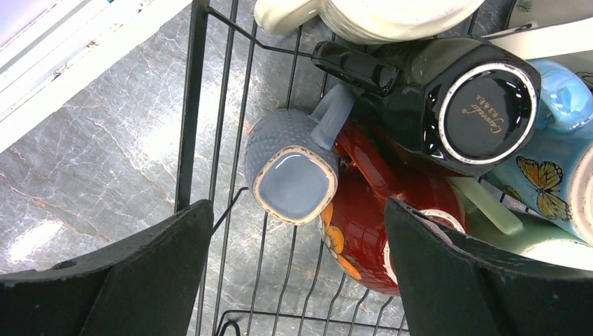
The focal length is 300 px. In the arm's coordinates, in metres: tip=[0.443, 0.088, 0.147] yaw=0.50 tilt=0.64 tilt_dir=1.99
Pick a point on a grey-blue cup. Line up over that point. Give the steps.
Grey-blue cup: at (291, 164)
Where the gripper would land: (295, 194)
Error right in the image ≈ -0.002 m
Error up in the image ≈ 0.017 m
Image right, in the arm's axes = (cos(yaw), sin(yaw)) = (cos(0.50), sin(0.50)) = (0.878, 0.479)
Image up, in the arm's axes = (-sin(yaw), cos(yaw)) = (-0.479, 0.878)
Move = error right × image right + error up × image up = -0.002 × (0.878, 0.479) + 0.017 × (-0.479, 0.878) = (-0.010, 0.014) m
New position = tip + move = (0.443, 0.088) + (-0.010, 0.014) = (0.433, 0.102) m
Distance to move = √((-0.010)² + 0.014²) = 0.017 m
Lined up before the move (within 0.02 m)? 0.017 < 0.02, so yes
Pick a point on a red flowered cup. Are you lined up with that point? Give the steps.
Red flowered cup: at (367, 225)
Where the gripper would land: (295, 194)
Error right in the image ≈ 0.047 m
Error up in the image ≈ -0.029 m
Image right, in the arm's axes = (cos(yaw), sin(yaw)) = (cos(0.50), sin(0.50)) = (0.878, 0.479)
Image up, in the arm's axes = (-sin(yaw), cos(yaw)) = (-0.479, 0.878)
Move = error right × image right + error up × image up = 0.047 × (0.878, 0.479) + (-0.029) × (-0.479, 0.878) = (0.055, -0.003) m
New position = tip + move = (0.443, 0.088) + (0.055, -0.003) = (0.498, 0.085) m
Distance to move = √(0.055² + (-0.003)²) = 0.055 m
Lined up (within 0.02 m)? 0.055 ≥ 0.02, so no
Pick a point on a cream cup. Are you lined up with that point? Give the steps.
Cream cup: at (377, 14)
Where the gripper would land: (295, 194)
Error right in the image ≈ 0.041 m
Error up in the image ≈ 0.092 m
Image right, in the arm's axes = (cos(yaw), sin(yaw)) = (cos(0.50), sin(0.50)) = (0.878, 0.479)
Image up, in the arm's axes = (-sin(yaw), cos(yaw)) = (-0.479, 0.878)
Move = error right × image right + error up × image up = 0.041 × (0.878, 0.479) + 0.092 × (-0.479, 0.878) = (-0.008, 0.100) m
New position = tip + move = (0.443, 0.088) + (-0.008, 0.100) = (0.435, 0.188) m
Distance to move = √((-0.008)² + 0.100²) = 0.100 m
Lined up (within 0.02 m)? 0.100 ≥ 0.02, so no
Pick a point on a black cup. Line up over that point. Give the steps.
Black cup: at (454, 97)
Where the gripper would land: (295, 194)
Error right in the image ≈ 0.072 m
Error up in the image ≈ 0.052 m
Image right, in the arm's axes = (cos(yaw), sin(yaw)) = (cos(0.50), sin(0.50)) = (0.878, 0.479)
Image up, in the arm's axes = (-sin(yaw), cos(yaw)) = (-0.479, 0.878)
Move = error right × image right + error up × image up = 0.072 × (0.878, 0.479) + 0.052 × (-0.479, 0.878) = (0.038, 0.080) m
New position = tip + move = (0.443, 0.088) + (0.038, 0.080) = (0.481, 0.168) m
Distance to move = √(0.038² + 0.080²) = 0.089 m
Lined up before the move (within 0.02 m)? 0.089 ≥ 0.02, so no
